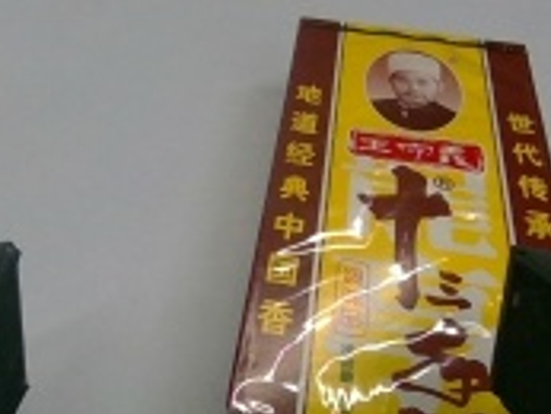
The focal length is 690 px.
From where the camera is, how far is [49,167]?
0.17 meters

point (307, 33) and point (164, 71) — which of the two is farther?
point (164, 71)

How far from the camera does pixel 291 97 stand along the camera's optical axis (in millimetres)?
161

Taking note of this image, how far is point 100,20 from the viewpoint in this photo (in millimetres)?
223

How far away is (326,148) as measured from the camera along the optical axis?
14.9 centimetres

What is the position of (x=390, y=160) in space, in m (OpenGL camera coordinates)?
(0.023, 0.009, -0.148)

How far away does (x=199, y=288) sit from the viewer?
0.493ft

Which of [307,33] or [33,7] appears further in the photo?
[33,7]

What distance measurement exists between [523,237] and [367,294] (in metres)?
0.04

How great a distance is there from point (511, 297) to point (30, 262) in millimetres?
102

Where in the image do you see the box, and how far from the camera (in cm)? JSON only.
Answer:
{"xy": [390, 297], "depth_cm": 12.2}

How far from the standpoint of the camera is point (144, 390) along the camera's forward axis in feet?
0.43

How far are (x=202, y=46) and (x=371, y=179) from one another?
96 mm

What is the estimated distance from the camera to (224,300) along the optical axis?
0.15 meters

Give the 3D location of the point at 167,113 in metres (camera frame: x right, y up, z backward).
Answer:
(-0.030, 0.026, -0.192)

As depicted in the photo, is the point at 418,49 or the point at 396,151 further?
the point at 418,49

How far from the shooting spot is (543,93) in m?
0.22

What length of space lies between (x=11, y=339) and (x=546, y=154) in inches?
4.63
